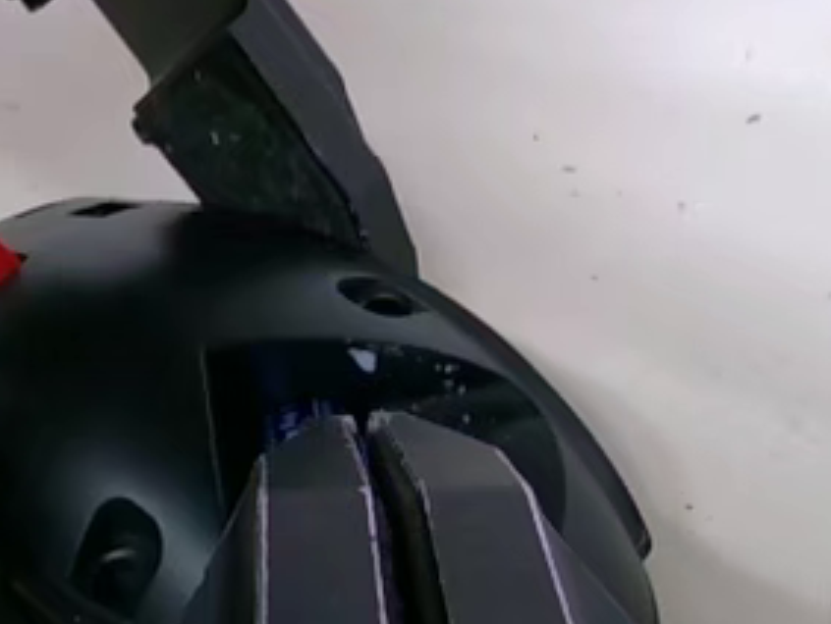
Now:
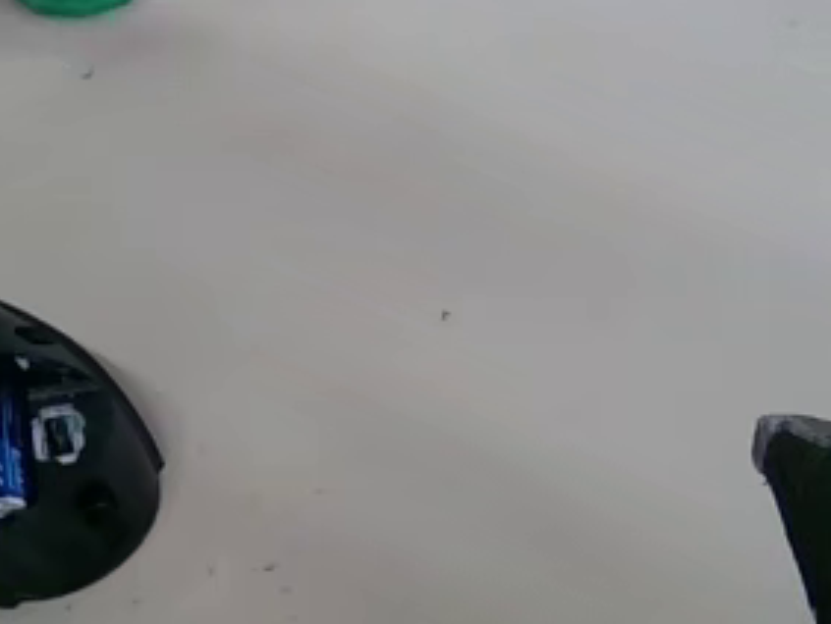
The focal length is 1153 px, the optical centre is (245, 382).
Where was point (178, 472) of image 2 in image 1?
[678, 556]
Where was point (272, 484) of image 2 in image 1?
out of view
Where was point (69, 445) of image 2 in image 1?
hidden
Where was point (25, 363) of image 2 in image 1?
[368, 358]
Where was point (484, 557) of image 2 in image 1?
out of view
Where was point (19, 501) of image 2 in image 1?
out of view
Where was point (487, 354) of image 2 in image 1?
out of view
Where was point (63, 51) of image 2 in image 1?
out of view
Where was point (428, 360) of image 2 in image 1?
out of view
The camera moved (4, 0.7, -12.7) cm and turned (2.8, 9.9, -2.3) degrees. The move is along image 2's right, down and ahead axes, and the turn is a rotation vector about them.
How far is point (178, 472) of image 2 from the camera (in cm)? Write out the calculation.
Same point in image 1: (678, 556)
Lens distortion: small
With the camera's turn undone = (678, 556) rotated by (-2.8, -9.9, 2.3) degrees = (457, 617)
Disparity in x = 457 - 178 = 279 px
Pixels from centre = 457 - 245 = 212 px
Depth = (focal length * move right - pixels from centre * move ahead) / disparity = (1153 * 4 - 212 * (-12.7)) / 279 = (4612 - (-2692.4)) / 279 = 7304.4 / 279 = 26.2 cm
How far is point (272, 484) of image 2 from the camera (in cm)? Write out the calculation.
Same point in image 1: out of view, so can't triangulate
Depth: about 25.8 cm
